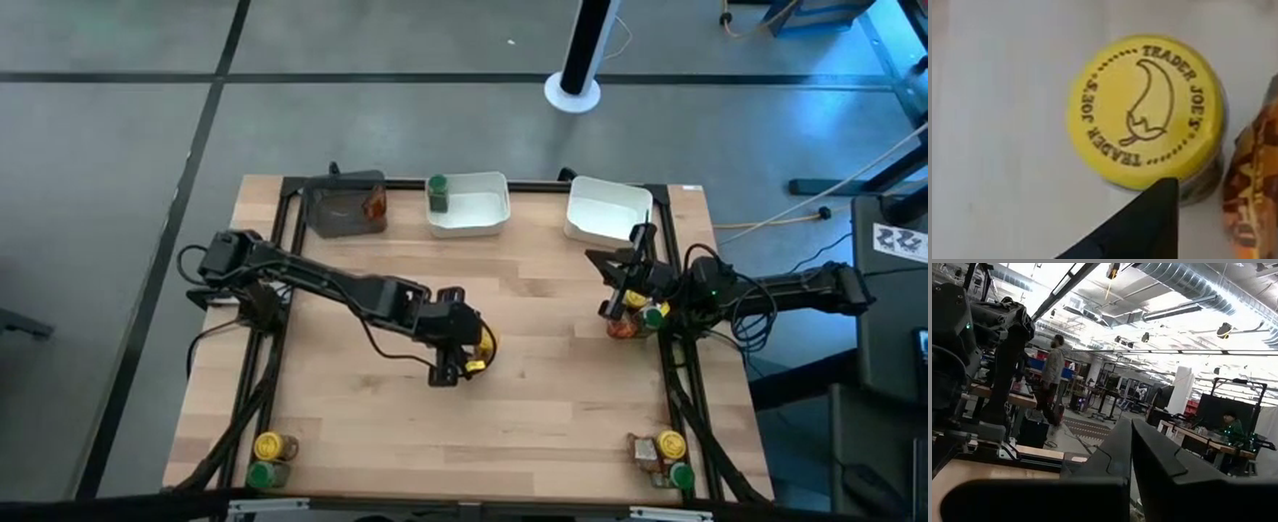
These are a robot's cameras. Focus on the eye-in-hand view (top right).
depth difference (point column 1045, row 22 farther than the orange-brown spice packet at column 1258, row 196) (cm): 13.9
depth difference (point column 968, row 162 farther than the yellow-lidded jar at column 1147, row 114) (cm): 12.8
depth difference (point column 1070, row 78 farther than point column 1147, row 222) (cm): 18.6
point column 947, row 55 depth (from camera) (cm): 28.6
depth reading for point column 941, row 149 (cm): 27.4
